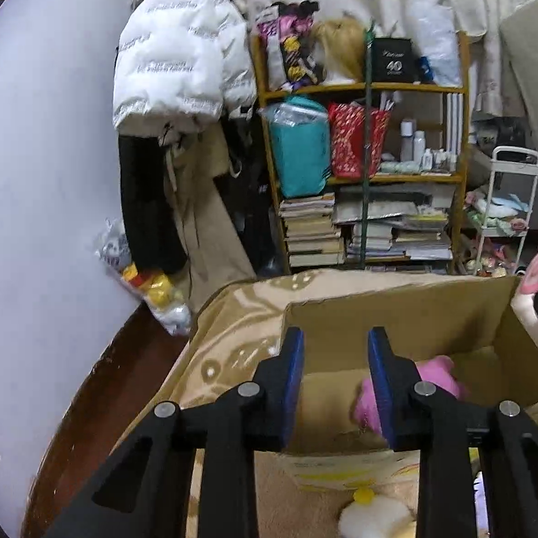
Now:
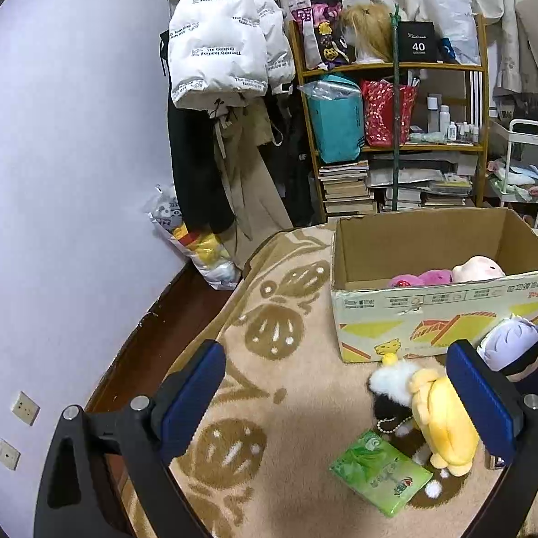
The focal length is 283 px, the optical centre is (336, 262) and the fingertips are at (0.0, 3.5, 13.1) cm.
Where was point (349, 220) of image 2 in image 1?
[305, 293]
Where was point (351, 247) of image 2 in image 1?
[308, 335]
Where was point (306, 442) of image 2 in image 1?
out of view
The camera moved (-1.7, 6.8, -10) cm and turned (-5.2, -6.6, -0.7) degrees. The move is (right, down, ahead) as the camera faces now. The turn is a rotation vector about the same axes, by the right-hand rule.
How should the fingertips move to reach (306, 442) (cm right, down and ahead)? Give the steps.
Same point in image 1: out of view, so can't triangulate
Estimated depth ~ 24.3 cm
Right of the camera ~ -3.0 cm
Down from the camera ~ 18.1 cm
Offset = (right, down, depth) - fingertips = (-3.0, 18.1, 24.3) - (0.0, 3.5, 13.1) = (-3.0, 14.6, 11.2) cm
Is that point where the fingertips would close? no
